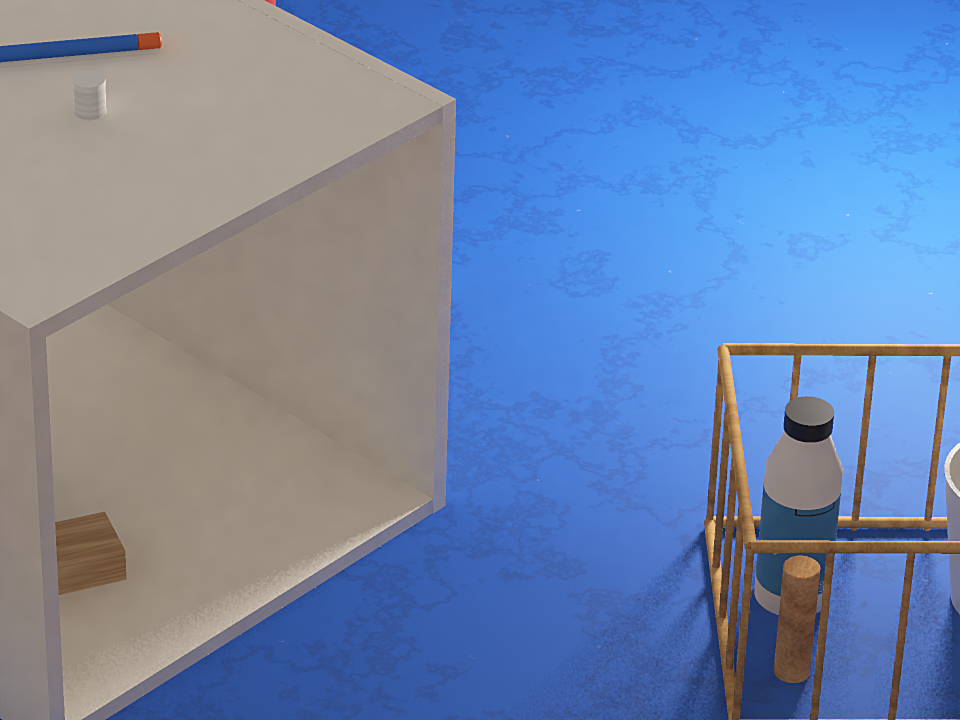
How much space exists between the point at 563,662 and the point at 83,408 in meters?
0.39

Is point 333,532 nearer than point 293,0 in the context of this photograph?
Yes

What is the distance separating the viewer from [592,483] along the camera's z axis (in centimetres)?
246.5

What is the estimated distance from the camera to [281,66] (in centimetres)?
228.9

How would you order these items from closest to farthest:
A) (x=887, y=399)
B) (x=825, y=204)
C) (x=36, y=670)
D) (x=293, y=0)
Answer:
(x=36, y=670) → (x=887, y=399) → (x=825, y=204) → (x=293, y=0)

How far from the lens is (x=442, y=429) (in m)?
2.40

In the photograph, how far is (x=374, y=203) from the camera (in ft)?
7.68

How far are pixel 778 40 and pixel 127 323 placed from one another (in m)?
0.63

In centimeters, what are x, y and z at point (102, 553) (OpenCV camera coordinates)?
(-23.3, 12.0, 233.7)

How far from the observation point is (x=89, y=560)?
2333 mm

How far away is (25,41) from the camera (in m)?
2.31

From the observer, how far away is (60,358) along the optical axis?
2.54 meters

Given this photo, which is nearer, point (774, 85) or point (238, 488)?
point (238, 488)

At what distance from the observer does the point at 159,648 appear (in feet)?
7.55

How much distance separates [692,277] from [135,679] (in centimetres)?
58.3

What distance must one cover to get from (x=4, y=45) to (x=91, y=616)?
1.160 feet

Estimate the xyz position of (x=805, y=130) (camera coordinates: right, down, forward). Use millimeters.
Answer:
(243, -172, 2826)
